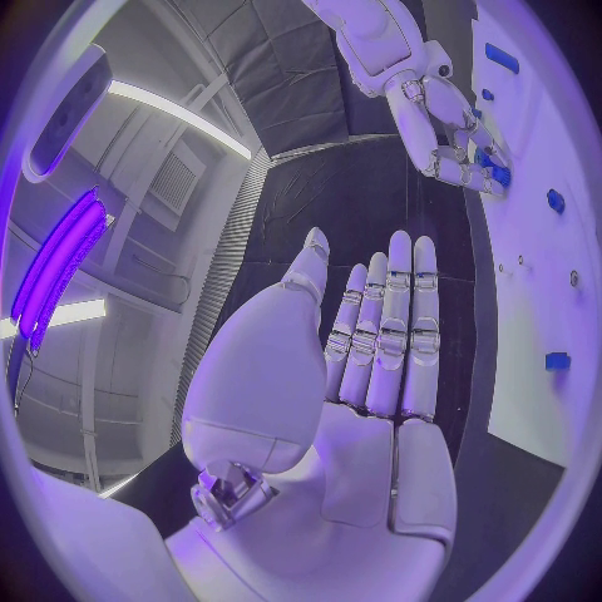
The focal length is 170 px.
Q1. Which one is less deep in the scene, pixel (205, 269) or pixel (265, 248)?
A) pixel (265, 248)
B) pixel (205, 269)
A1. A

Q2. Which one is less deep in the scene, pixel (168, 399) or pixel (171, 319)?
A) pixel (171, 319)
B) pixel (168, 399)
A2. B

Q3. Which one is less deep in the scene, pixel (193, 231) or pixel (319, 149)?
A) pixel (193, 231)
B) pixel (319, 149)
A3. B

